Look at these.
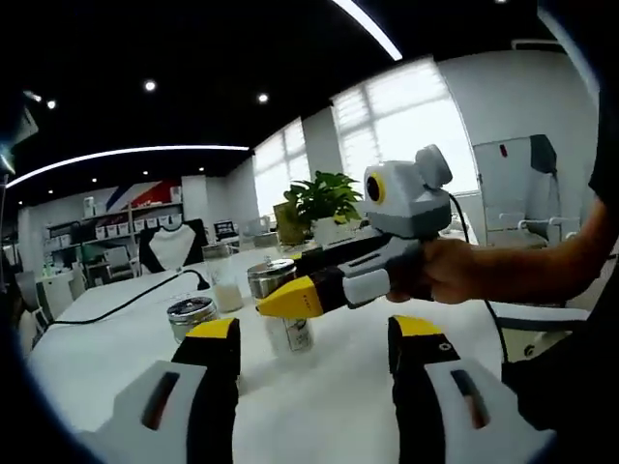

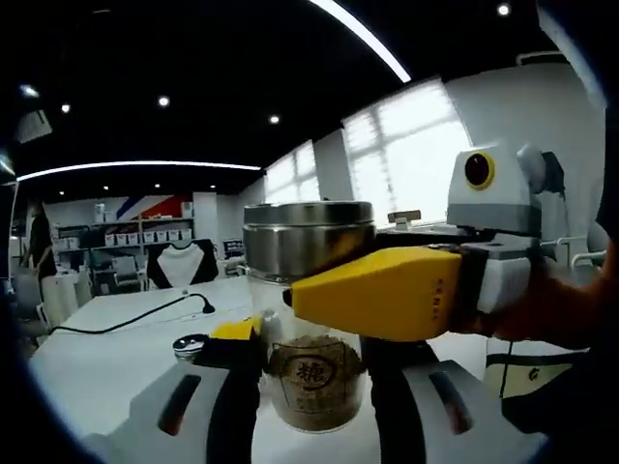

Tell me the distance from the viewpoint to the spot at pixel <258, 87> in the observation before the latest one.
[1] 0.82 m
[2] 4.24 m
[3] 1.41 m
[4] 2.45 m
[4]
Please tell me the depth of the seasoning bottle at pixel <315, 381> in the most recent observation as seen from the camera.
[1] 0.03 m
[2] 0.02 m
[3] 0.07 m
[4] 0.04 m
[3]
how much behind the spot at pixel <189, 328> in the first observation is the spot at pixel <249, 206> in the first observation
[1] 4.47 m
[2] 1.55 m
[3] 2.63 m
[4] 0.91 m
[1]
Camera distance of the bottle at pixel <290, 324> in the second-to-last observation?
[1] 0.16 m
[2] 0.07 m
[1]
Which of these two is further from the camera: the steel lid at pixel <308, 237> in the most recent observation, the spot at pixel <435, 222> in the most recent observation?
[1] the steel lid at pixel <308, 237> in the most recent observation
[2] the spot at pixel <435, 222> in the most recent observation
[2]
